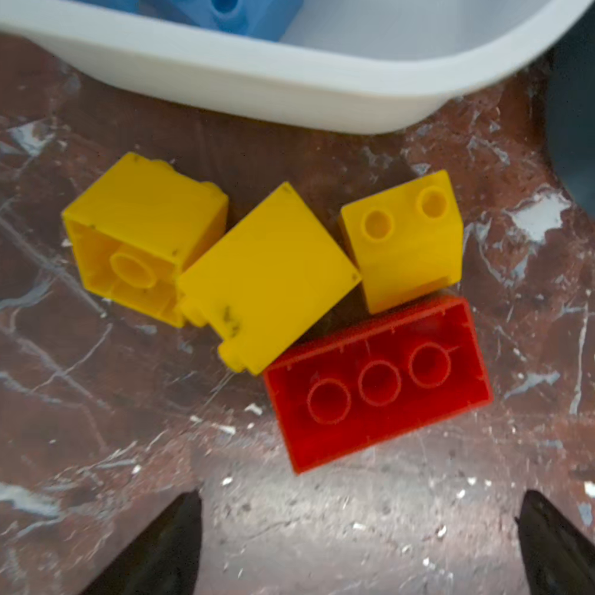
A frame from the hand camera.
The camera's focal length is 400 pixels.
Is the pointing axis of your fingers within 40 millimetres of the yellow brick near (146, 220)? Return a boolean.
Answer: false
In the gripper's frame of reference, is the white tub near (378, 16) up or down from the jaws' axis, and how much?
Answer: 105 millimetres up
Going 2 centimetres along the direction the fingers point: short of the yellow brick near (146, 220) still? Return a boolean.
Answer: true
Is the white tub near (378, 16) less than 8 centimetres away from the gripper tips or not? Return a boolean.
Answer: false
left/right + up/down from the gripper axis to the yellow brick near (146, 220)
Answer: 56 millimetres left and 56 millimetres up
